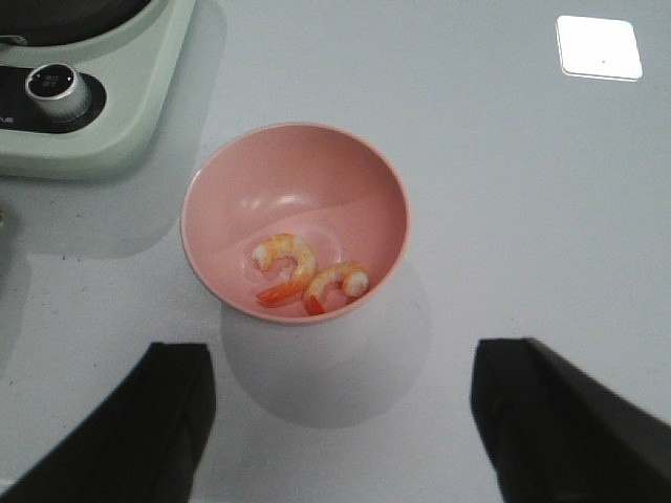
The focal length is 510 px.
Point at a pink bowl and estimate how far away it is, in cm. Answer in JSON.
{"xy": [308, 180], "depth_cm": 35.5}
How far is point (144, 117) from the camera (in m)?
0.34
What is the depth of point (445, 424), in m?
0.31
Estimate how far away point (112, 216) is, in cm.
36.7
